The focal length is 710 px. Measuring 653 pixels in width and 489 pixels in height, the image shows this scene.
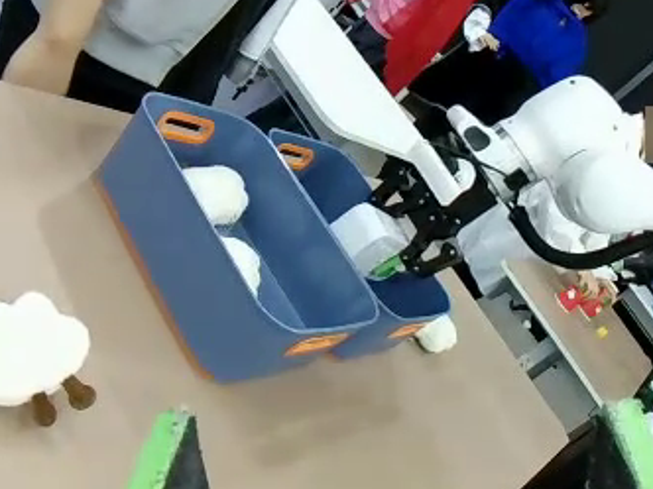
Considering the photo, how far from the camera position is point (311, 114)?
1.53 m

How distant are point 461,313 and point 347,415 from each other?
466mm

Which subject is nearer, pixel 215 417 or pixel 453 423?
pixel 215 417

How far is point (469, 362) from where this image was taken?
3.376 feet

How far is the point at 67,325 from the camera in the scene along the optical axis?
47.8 centimetres

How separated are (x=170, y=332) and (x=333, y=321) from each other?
204 mm

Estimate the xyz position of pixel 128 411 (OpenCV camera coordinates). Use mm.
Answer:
(-151, 125, 516)

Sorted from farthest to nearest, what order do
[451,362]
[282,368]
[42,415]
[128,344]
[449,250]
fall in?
[451,362], [449,250], [282,368], [128,344], [42,415]

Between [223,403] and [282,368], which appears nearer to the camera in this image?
[223,403]

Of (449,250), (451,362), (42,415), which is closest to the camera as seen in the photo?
(42,415)

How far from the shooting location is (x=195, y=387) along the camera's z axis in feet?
1.92

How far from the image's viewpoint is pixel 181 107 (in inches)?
28.04

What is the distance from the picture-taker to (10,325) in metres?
0.44

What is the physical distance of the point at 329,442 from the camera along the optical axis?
66.8 cm

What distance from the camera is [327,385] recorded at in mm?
729

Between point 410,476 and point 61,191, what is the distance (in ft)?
1.47

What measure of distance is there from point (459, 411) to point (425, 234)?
24.7cm

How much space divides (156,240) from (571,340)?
1733 mm

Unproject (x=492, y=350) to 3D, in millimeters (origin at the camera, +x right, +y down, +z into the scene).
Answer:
(269, 174, 1132)

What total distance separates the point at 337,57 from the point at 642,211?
1371 mm

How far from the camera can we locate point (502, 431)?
37.43 inches

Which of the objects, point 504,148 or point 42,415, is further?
point 504,148

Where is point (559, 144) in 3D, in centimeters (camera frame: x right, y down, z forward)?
(25.3, -11.0, 74.5)
